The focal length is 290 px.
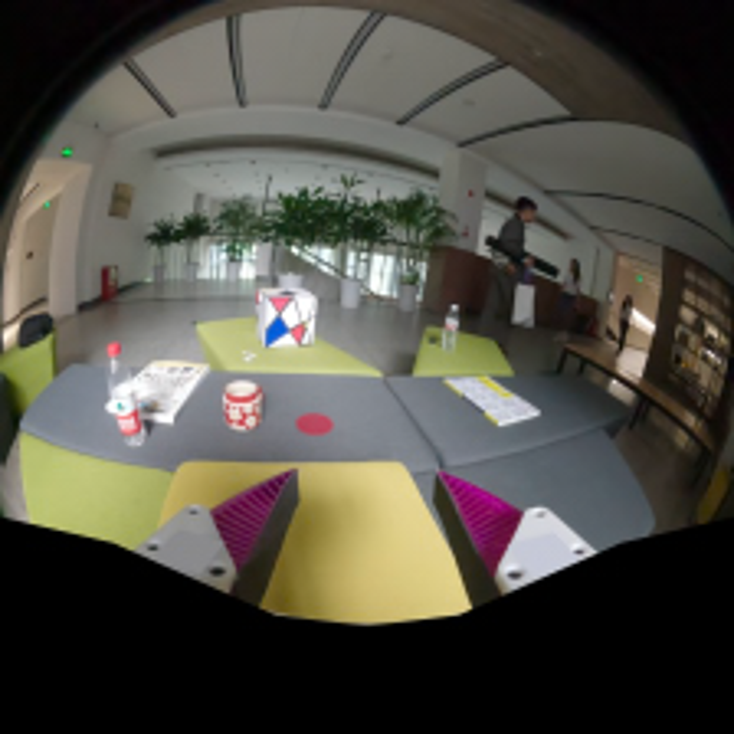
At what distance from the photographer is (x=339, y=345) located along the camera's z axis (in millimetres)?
2524

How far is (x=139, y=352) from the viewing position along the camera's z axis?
5.683 ft

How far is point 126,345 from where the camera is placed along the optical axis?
5.884 feet

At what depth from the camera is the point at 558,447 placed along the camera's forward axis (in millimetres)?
690

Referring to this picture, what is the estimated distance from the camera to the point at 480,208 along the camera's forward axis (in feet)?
13.43

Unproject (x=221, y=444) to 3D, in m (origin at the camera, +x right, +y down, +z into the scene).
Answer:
(-0.314, 0.168, 0.543)

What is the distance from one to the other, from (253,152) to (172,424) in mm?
5961

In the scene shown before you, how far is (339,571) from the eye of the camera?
30.6 cm

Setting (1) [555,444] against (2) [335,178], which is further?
(2) [335,178]

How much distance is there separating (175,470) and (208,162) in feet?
23.27

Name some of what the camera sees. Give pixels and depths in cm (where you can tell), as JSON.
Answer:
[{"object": "brown counter", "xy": [457, 280], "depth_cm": 456.5}, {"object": "worktop", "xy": [493, 444], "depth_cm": 69.1}, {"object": "white carton", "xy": [283, 322], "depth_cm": 108.2}, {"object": "flat red circle", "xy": [316, 424], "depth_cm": 67.6}, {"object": "person", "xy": [519, 237]}, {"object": "small cup", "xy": [244, 404], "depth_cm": 58.2}]

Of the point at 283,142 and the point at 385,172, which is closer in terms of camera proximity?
the point at 283,142

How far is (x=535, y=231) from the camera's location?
7122 millimetres

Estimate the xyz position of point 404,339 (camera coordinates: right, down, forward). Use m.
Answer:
(0.395, -0.284, 3.025)

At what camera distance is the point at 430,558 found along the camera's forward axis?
335 millimetres

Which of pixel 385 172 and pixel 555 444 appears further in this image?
pixel 385 172

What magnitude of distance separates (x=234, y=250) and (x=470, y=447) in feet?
19.72

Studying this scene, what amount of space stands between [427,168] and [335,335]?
4.85 m
